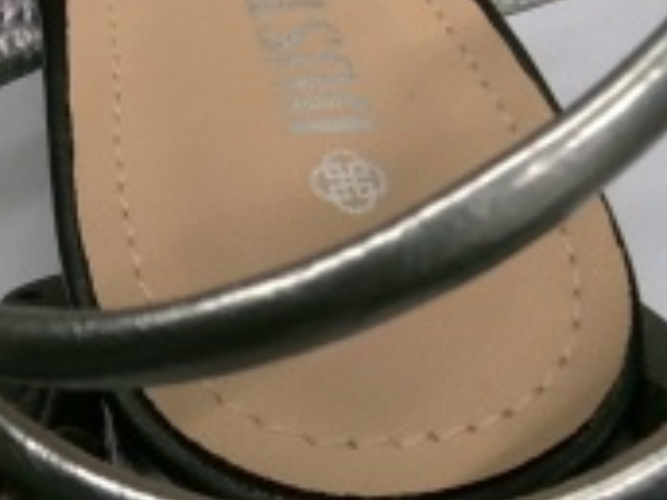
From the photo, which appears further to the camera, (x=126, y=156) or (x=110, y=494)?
(x=126, y=156)

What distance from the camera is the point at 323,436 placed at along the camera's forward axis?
66 millimetres

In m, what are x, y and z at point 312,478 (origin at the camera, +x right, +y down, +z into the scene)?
(-0.002, 0.017, 0.063)

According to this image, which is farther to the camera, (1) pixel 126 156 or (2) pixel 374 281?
(1) pixel 126 156

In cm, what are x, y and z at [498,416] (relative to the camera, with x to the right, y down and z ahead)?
(1.3, 1.4, 6.9)

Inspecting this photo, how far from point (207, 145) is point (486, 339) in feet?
0.10

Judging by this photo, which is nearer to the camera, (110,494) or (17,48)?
(110,494)

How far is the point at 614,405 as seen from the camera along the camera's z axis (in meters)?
0.07

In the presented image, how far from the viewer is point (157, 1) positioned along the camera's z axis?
0.291ft

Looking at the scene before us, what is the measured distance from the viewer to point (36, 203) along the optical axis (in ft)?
0.45

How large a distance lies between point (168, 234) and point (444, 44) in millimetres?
37

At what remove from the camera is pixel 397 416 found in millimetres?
68

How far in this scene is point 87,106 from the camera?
7.9cm

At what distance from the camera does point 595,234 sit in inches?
3.16

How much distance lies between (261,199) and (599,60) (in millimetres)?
117

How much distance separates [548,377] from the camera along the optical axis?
0.07m

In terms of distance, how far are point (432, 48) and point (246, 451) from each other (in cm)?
4.8

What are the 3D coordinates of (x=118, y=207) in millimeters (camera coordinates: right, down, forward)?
(-19, -4, 73)

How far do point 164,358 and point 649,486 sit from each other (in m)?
0.04

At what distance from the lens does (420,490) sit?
0.212ft
